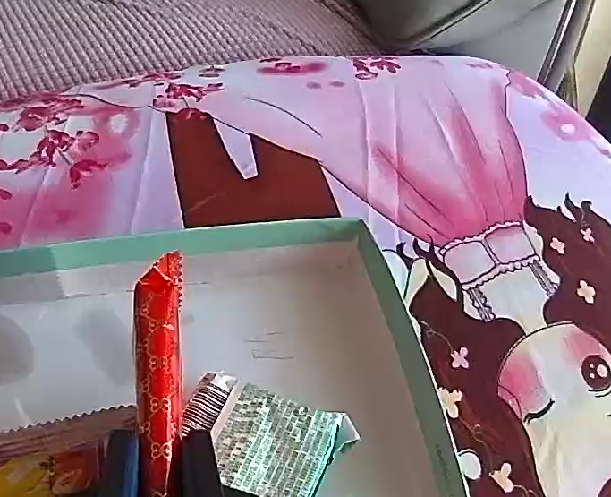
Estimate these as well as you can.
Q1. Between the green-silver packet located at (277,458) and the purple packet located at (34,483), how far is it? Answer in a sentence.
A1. I'd say 75 mm.

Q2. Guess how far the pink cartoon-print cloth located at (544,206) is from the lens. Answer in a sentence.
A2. The depth is 309 mm.

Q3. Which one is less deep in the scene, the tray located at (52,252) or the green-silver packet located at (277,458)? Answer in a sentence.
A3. The green-silver packet is the nearer one.

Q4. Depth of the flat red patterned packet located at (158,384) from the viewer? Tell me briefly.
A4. 111 mm.

